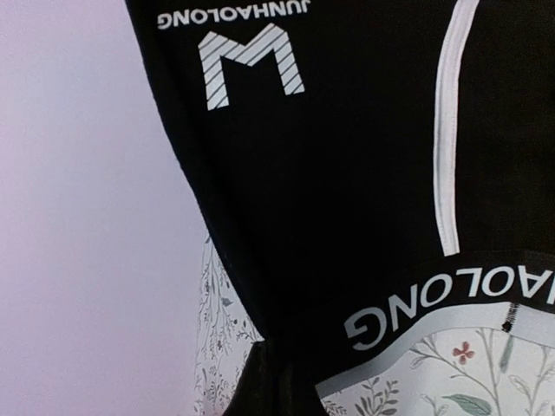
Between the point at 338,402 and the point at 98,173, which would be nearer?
the point at 338,402

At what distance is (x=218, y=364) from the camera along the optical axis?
0.39m

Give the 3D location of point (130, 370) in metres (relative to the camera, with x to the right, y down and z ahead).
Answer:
(-0.238, 0.275, 0.395)

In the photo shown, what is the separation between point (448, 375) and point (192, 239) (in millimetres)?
402

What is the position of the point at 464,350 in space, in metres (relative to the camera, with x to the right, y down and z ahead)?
(0.115, 0.089, 0.139)

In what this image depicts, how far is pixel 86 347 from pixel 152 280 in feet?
0.52

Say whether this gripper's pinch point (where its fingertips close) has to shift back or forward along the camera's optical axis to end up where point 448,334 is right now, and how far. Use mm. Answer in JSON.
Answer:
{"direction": "forward", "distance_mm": 56}

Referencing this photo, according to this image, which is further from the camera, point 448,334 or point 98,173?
point 98,173

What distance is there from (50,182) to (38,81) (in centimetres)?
15.2

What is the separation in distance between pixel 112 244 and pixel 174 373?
25.0cm

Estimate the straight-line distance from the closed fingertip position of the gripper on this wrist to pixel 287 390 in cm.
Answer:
3.0

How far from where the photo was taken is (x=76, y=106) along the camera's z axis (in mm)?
346

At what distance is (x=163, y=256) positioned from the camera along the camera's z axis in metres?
0.43

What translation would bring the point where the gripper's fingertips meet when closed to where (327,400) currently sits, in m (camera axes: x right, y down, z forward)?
(0.045, 0.121, 0.124)

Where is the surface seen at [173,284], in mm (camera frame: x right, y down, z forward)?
(-162, 129, 443)

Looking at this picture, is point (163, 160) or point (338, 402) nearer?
point (338, 402)

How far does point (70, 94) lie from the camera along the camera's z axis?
0.34 m

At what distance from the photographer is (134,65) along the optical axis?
0.39 metres

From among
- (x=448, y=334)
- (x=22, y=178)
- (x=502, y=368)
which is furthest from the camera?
(x=22, y=178)

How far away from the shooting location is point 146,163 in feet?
1.35

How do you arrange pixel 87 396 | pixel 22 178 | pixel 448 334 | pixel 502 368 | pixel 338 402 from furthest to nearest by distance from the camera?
pixel 87 396
pixel 22 178
pixel 338 402
pixel 448 334
pixel 502 368

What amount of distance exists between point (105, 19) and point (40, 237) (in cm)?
34.5

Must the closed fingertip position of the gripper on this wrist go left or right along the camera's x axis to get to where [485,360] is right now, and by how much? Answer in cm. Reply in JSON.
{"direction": "right", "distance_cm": 12.2}

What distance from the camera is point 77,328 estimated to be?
35.1 centimetres

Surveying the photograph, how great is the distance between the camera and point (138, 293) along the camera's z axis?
1.340 ft

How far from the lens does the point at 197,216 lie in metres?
0.46

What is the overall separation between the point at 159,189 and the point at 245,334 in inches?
9.68
